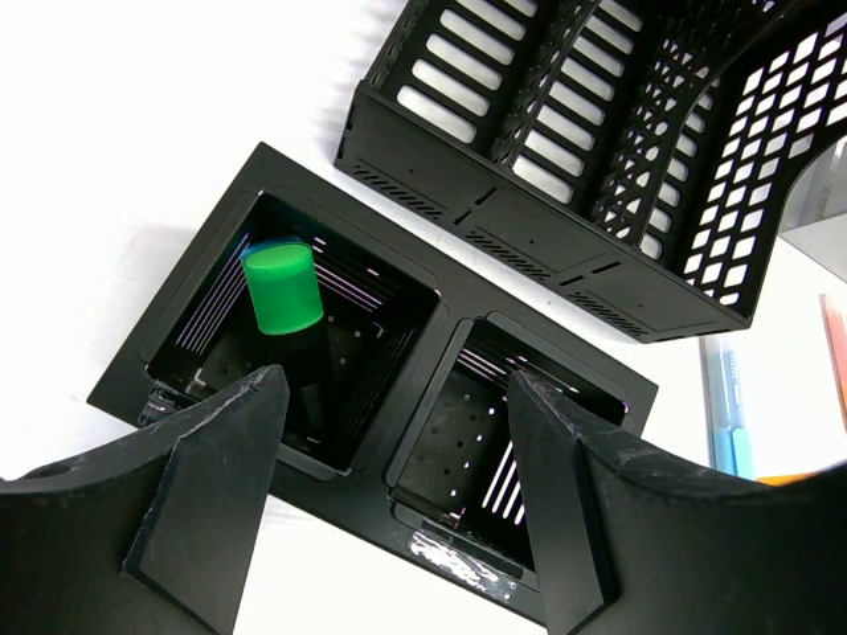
What's the sideways correction so the jaws line up with the green cap in centimeters? Answer in JSON. Count right as positive. Answer: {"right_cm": -4.5}
Does reaching the organizer seen at (616, 146) mean moving the hand left or right? Answer in JSON. Answer: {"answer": "right"}
From the tips of the fingers, how far forward along the approach axis is the green cap in centimeters? Answer in JSON. Answer: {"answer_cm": 5.5}
Distance the end effector must still advance to draw even with the organizer seen at (616, 146) in centimeters? Answer in JSON. Answer: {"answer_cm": 25.9}
